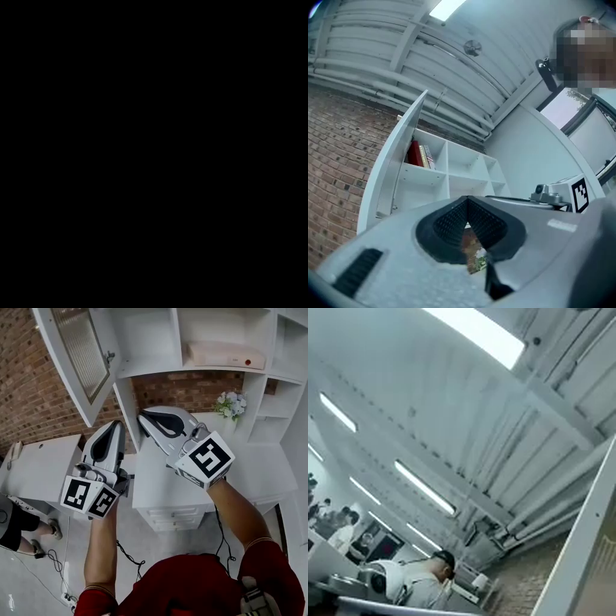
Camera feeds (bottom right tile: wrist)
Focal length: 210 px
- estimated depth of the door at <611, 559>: 27.2 centimetres.
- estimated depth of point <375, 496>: 608.2 centimetres.
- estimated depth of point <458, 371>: 217.2 centimetres.
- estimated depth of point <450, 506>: 328.5 centimetres.
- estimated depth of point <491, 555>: 377.2 centimetres.
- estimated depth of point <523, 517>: 211.9 centimetres.
